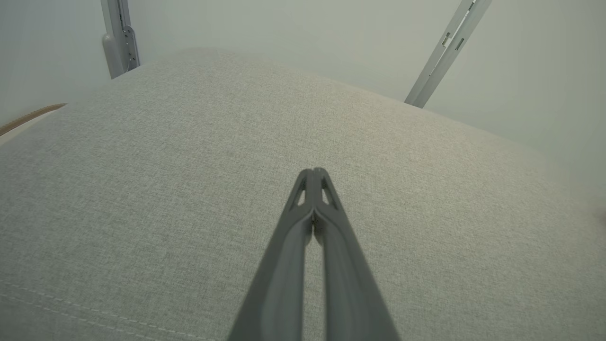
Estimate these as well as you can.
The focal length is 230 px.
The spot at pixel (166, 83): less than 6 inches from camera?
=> No
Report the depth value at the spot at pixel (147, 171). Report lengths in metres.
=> Around 0.204 metres.
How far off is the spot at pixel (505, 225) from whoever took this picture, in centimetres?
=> Roughly 26.5 centimetres from the viewpoint.
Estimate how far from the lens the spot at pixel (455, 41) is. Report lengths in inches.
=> It's about 26.5 inches away.
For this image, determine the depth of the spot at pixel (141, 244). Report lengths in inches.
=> It's roughly 6.5 inches from the lens.
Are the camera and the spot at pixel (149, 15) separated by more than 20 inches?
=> Yes
